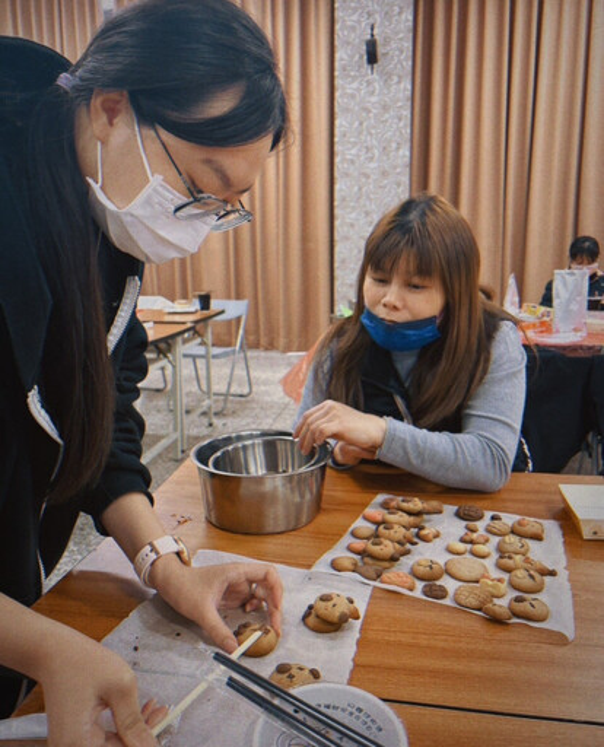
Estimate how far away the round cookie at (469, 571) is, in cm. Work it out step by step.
Endpoints: (445, 569), (487, 569)
Actual size ≈ 5.7 cm
Apparent size = 487 − 445 = 42 px
Focal length ≈ 610 px
Distance = focal length × actual size ÷ apparent size = 610 × 5.7 ÷ 42 = 82.8 cm
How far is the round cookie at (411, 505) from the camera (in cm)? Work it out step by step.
Endpoints: (397, 506), (423, 506)
Actual size ≈ 4.2 cm
Apparent size = 423 − 397 = 26 px
Distance = focal length × actual size ÷ apparent size = 610 × 4.2 ÷ 26 = 98.5 cm
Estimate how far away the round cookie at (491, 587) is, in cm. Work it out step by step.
Endpoints: (479, 585), (507, 585)
Actual size ≈ 3.5 cm
Apparent size = 507 − 479 = 28 px
Distance = focal length × actual size ÷ apparent size = 610 × 3.5 ÷ 28 = 76.2 cm
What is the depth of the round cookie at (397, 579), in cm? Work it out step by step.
Endpoints: (381, 576), (415, 584)
Actual size ≈ 4.6 cm
Apparent size = √((415 − 381)² + (584 − 576)²) = 35 px
Distance = focal length × actual size ÷ apparent size = 610 × 4.6 ÷ 35 = 80.2 cm
